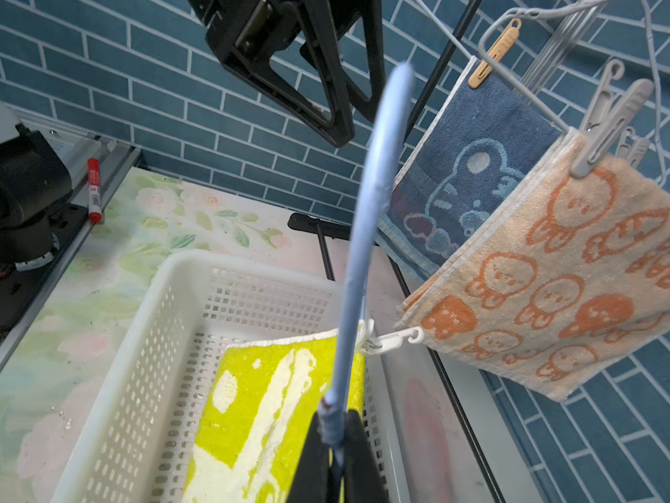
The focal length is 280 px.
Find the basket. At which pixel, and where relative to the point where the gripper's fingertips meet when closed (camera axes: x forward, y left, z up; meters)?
[179, 266], offset (0.233, 0.182, 0.037)

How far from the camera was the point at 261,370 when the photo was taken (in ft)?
0.83

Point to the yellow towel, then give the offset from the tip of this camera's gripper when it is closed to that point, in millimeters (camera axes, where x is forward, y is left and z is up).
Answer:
(271, 391), offset (150, 54, -61)

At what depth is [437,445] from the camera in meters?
0.42

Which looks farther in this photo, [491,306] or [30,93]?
[30,93]

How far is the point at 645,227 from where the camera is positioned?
9.33 inches

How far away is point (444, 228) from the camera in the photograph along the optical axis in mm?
413

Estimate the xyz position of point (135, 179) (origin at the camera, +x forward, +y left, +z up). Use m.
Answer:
(0.536, 0.384, 0.128)

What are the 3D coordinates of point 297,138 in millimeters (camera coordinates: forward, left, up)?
(631, 82, 232)

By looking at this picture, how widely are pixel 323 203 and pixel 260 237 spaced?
0.23m

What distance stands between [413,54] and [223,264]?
1.706 feet

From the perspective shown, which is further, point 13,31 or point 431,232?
point 13,31

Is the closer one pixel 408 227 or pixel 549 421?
pixel 408 227

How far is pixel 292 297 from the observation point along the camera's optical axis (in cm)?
39.5

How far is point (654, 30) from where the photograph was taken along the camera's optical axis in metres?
0.46

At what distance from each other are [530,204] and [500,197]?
0.492ft

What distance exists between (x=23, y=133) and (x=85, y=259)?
0.17 meters

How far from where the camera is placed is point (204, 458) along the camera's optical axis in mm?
248

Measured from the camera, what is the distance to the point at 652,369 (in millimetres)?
391

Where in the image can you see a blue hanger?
[362, 243]
